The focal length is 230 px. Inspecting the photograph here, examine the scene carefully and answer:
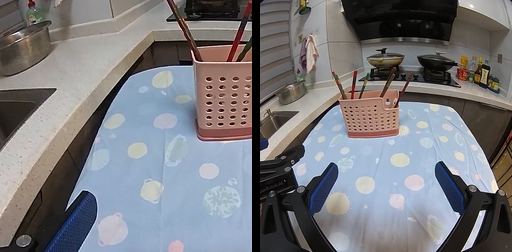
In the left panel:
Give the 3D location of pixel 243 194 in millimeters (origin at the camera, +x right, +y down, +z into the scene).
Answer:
(156, 96, 276)

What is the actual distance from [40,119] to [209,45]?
1.843ft

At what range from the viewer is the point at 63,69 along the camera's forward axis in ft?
2.03

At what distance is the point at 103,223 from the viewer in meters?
0.30

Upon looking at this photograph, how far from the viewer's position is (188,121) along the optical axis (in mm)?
418

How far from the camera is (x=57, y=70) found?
2.061 ft

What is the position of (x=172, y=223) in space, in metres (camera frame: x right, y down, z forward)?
(0.054, 0.126, 0.275)

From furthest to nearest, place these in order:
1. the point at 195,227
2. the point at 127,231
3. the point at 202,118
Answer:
the point at 202,118
the point at 127,231
the point at 195,227

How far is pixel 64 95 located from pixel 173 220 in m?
0.34

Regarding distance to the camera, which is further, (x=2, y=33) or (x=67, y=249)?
(x=2, y=33)

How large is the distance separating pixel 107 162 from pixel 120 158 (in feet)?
0.07

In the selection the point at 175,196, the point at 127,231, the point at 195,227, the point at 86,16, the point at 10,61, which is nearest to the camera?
the point at 195,227

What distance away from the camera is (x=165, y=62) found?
799mm

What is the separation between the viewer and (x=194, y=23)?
0.72m

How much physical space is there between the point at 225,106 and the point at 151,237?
0.713 feet

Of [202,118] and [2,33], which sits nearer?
[202,118]

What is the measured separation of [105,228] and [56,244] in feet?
0.77

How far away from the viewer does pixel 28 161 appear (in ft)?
1.14

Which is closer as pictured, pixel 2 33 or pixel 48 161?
pixel 48 161

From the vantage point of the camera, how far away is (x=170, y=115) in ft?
1.45

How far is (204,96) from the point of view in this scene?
0.32 metres

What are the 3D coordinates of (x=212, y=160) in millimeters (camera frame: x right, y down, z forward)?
(132, 55, 334)

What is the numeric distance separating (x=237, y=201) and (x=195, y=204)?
5.7 cm
